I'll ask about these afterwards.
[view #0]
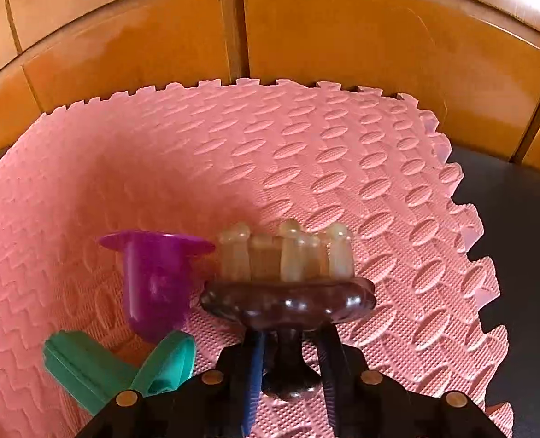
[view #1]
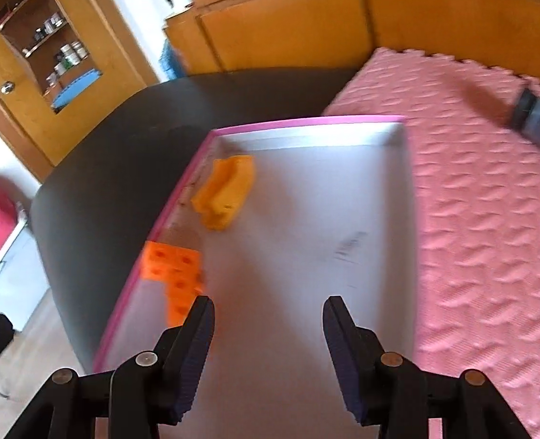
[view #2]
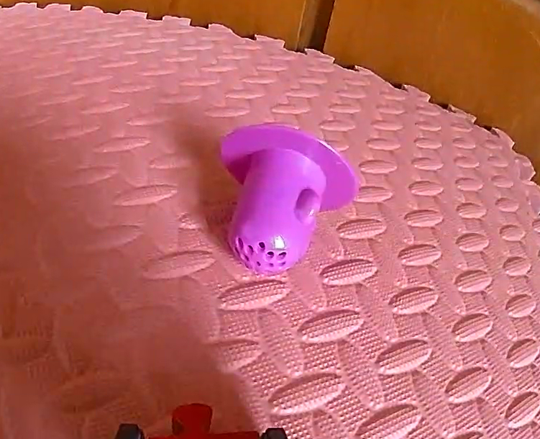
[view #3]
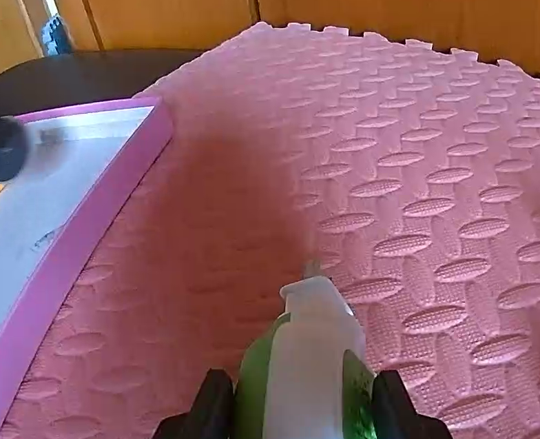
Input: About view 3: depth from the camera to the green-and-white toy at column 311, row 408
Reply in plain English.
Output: The camera's distance to the green-and-white toy at column 311, row 408 comes out to 9.8 cm.
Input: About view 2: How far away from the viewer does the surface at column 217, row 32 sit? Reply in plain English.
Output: The estimated depth of the surface at column 217, row 32 from the camera is 37.9 cm.
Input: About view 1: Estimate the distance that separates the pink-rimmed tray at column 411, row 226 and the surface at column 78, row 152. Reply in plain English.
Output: A string stretched from the pink-rimmed tray at column 411, row 226 to the surface at column 78, row 152 would measure 81.5 cm.
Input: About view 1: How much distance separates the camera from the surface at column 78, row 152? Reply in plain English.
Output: From the lens, the surface at column 78, row 152 is about 67.4 cm away.
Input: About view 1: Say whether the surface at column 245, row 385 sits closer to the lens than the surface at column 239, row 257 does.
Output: Yes.
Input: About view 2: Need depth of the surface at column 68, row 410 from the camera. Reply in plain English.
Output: The surface at column 68, row 410 sits 11.4 cm from the camera.
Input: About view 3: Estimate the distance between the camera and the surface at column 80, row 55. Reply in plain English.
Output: From the lens, the surface at column 80, row 55 is about 70.2 cm away.
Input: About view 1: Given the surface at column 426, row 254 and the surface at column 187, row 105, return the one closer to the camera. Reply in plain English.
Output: The nearer to the camera, of the surface at column 426, row 254 and the surface at column 187, row 105, is the surface at column 426, row 254.
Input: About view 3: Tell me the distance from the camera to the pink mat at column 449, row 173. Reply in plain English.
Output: The camera's distance to the pink mat at column 449, row 173 comes out to 22.7 cm.
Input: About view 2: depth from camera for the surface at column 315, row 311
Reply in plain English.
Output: Looking through the camera, the surface at column 315, row 311 is about 16.6 cm away.
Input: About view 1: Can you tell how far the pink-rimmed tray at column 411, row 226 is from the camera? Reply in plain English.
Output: The pink-rimmed tray at column 411, row 226 lies at roughly 18.3 cm from the camera.
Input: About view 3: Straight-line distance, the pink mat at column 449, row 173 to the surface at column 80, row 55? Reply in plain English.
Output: The direct distance between the pink mat at column 449, row 173 and the surface at column 80, row 55 works out to 71.9 cm.
